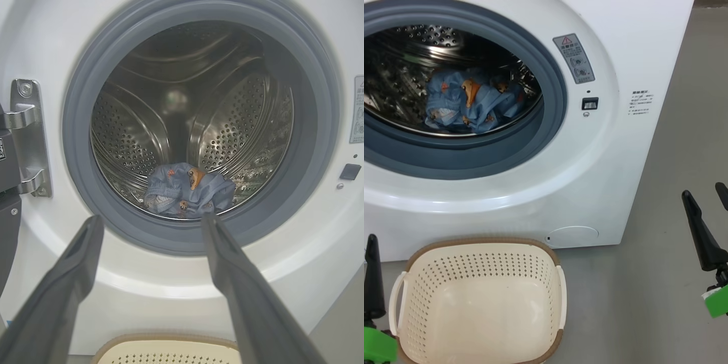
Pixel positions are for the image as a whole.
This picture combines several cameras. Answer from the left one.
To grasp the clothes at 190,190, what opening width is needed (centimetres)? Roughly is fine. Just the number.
9
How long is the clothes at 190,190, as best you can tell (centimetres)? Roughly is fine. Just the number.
15
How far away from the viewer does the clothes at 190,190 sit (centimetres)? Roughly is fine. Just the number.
42
